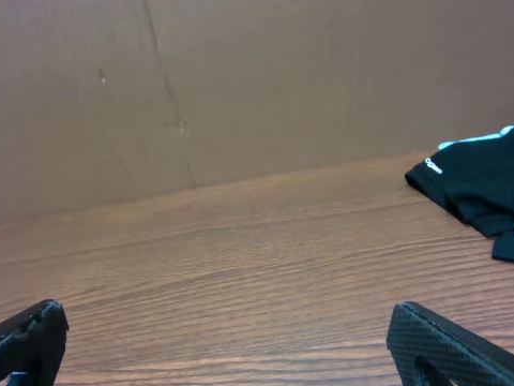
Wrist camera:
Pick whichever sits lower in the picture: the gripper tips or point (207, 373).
In the picture, point (207, 373) appears lower than the gripper tips.
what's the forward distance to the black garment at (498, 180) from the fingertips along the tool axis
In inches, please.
Something like 11.6 in.
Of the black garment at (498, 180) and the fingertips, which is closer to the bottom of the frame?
The fingertips are closer to the bottom edge than the black garment at (498, 180).
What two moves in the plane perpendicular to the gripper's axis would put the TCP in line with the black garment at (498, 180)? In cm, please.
To line the gripper up with the black garment at (498, 180) in its own frame, it should move 30.8 cm right and 8.1 cm down.
